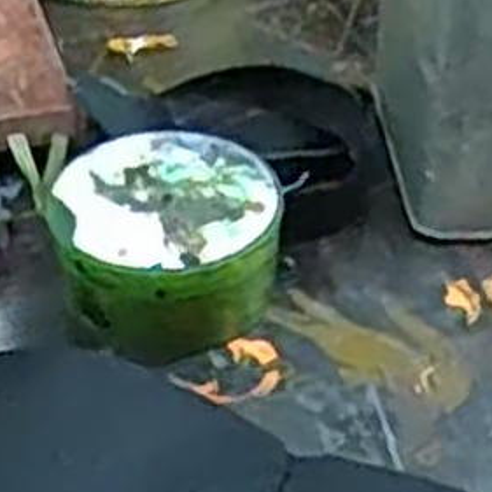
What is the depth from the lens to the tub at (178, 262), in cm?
63.1
